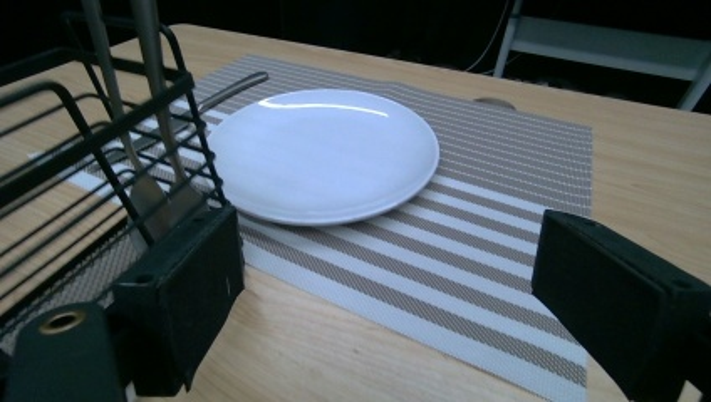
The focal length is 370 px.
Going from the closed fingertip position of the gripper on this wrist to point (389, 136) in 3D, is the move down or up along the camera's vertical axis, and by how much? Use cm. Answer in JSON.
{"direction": "up", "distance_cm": 6.8}

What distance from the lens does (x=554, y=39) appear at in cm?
151.7

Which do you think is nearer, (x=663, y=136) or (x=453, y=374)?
(x=453, y=374)

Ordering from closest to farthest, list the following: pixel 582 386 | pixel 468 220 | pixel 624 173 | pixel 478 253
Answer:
1. pixel 582 386
2. pixel 478 253
3. pixel 468 220
4. pixel 624 173

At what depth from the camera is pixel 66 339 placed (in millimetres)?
52

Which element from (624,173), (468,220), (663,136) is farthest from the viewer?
(663,136)

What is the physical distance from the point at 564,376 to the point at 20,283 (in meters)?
0.315

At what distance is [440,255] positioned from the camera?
247 millimetres

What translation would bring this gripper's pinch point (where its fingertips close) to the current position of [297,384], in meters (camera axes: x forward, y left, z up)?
(0.073, 0.038, -0.087)

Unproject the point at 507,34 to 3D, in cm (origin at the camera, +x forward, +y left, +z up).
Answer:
(155.7, -65.5, 71.7)

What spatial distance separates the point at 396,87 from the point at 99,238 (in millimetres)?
337

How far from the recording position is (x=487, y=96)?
42.6 centimetres

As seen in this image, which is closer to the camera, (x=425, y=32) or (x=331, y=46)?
(x=331, y=46)

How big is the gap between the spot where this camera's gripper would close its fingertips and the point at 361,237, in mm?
148

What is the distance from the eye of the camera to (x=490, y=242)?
0.840 feet

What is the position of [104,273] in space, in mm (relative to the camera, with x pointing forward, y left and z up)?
(232, 161, -47)

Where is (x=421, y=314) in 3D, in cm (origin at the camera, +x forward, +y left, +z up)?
(21.4, -3.9, -6.7)

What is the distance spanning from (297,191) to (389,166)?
0.082 meters

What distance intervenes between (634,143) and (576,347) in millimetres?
256

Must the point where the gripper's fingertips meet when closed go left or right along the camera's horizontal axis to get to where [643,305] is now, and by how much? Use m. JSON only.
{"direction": "right", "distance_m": 0.040}

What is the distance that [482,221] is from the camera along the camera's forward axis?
0.271 metres

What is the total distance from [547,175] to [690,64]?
1587 millimetres

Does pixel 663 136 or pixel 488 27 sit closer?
pixel 663 136

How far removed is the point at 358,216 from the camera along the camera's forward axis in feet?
0.813

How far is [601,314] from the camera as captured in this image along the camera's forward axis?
71mm

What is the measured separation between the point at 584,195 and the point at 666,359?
0.892 feet

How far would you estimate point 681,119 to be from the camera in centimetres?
39.0
